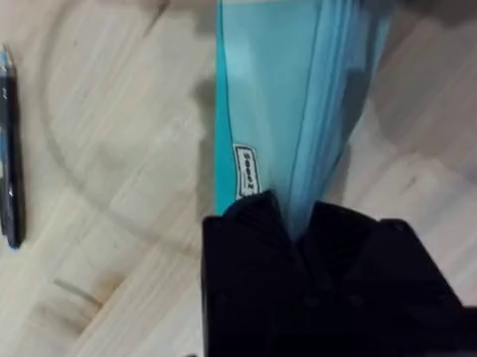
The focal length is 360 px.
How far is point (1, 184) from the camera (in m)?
0.27
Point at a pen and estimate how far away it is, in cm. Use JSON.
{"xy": [8, 158], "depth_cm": 25.9}
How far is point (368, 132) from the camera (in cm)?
25.3
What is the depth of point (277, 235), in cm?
15.8
